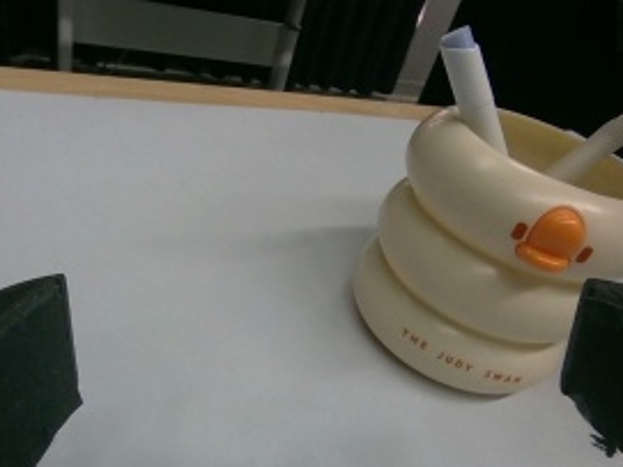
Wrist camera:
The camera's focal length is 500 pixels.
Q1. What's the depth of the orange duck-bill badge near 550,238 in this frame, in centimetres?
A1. 16.3

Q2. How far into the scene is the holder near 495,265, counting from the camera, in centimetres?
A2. 18.2

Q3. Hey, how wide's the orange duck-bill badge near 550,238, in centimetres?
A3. 1.7

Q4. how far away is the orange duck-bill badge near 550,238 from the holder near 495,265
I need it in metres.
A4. 0.023

